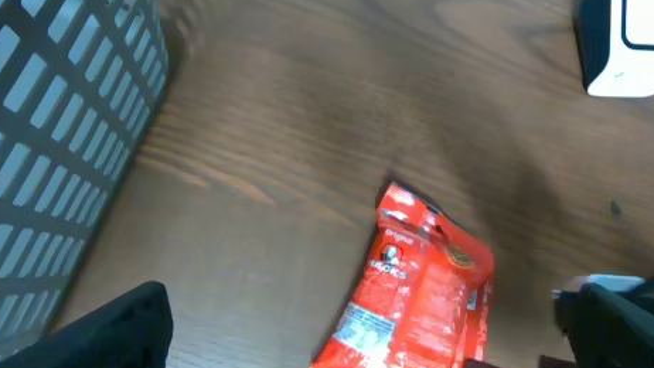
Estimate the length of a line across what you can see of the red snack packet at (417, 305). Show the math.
Physical size ~ 11.6 cm
Endpoints: (360, 281), (484, 333)
Size in pixels = sqrt((484 - 360)**2 + (333 - 281)**2) = 134 px
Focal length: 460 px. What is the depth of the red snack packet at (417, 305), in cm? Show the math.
Distance = focal length * physical size / size in pixels = 460 * 11.6 / 134 = 39.8 cm
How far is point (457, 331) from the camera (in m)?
0.376
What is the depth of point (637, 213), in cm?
46.6
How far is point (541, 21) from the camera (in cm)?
52.0
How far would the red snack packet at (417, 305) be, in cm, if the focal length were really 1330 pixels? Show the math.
Distance = focal length * physical size / size in pixels = 1330 * 11.6 / 134 = 115.1 cm
